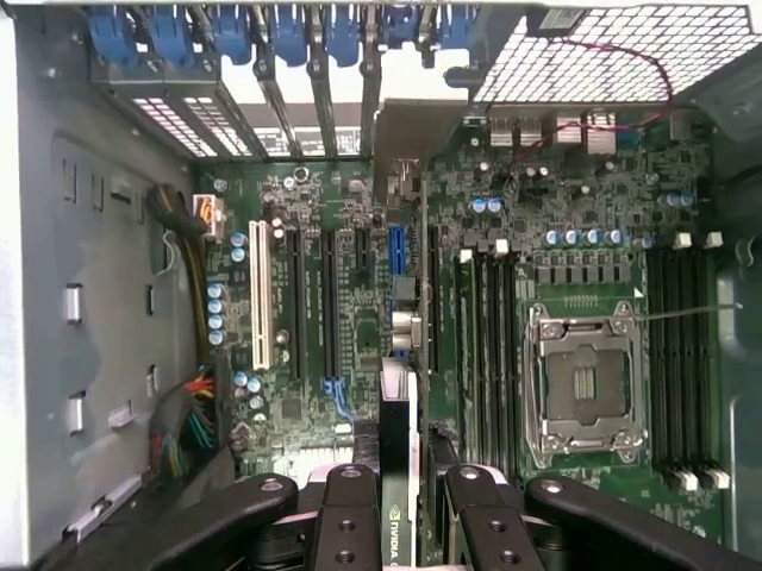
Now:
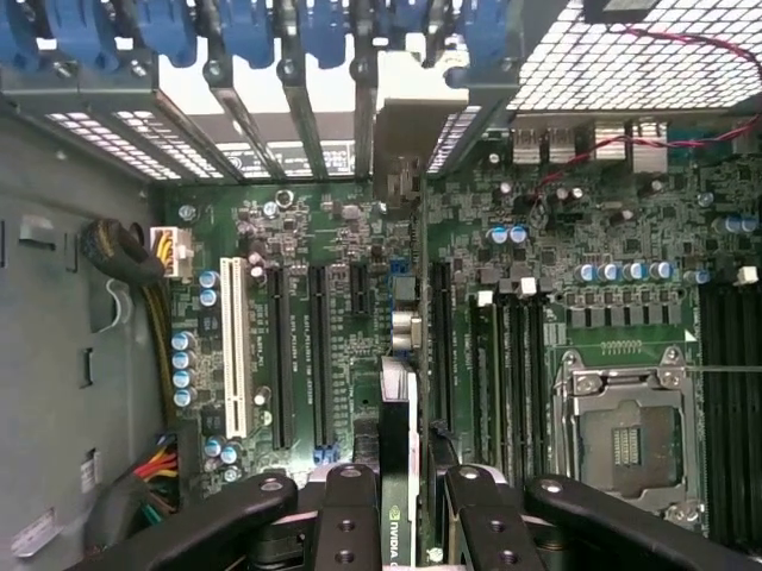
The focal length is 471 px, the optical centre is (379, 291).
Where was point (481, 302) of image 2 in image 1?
[463, 259]
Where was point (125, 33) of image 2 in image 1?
[197, 40]
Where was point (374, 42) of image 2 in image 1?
[378, 48]
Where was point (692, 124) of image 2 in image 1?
[637, 115]
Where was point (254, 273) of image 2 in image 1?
[276, 234]
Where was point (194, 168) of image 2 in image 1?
[230, 146]
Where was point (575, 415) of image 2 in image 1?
[541, 357]
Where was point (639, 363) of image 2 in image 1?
[596, 314]
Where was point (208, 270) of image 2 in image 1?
[238, 232]
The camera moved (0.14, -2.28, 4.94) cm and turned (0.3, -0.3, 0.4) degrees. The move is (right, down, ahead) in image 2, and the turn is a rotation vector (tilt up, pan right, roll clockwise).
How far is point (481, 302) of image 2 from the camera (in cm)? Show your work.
Match in image 1: (463, 259)
Lens distortion: small
Corrected for the turn = (463, 259) rotated by (-0.3, 0.3, -0.4) degrees = (465, 261)
Shift in y = 261 - 302 = -41 px
Pixels from centre = 261 - 291 = -30 px
Depth = (focal length · move down - pixels from centre · move ahead) / shift = (471 · (-2.28) - (-30) · 4.94) / (-41) = (-1073.88 - (-148.2)) / (-41) = -925.68 / (-41) = 22.6 cm
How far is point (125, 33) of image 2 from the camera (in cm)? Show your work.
Match in image 1: (197, 40)
Lens distortion: small
Corrected for the turn = (197, 40) rotated by (-0.3, 0.3, -0.4) degrees = (199, 45)
Shift in x = 199 - 125 = 74 px
Pixels from centre = 199 - 379 = -180 px
Depth = (focal length · move right - pixels from centre · move ahead) / shift = (471 · 0.14 - (-180) · 4.94) / 74 = (65.94 - (-889.2)) / 74 = 955.14 / 74 = 12.9 cm
